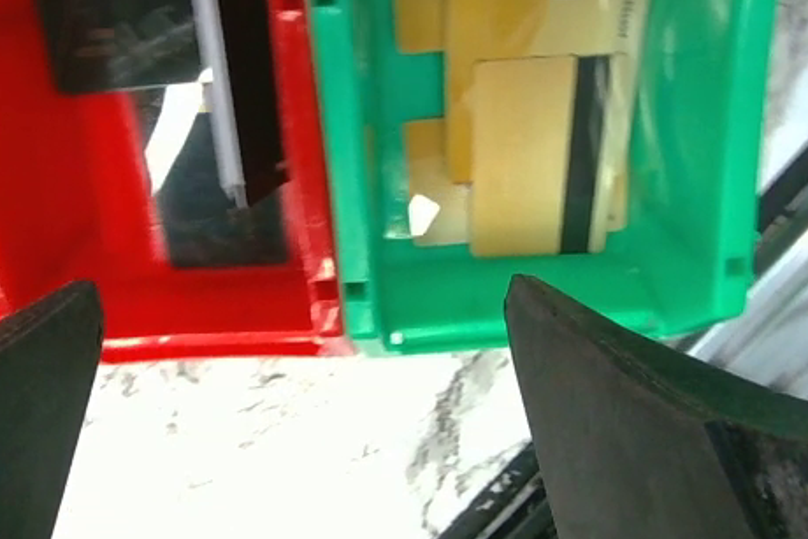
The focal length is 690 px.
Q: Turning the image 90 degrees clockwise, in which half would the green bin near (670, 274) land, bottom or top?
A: Bottom.
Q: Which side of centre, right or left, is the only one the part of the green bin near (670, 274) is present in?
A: Right.
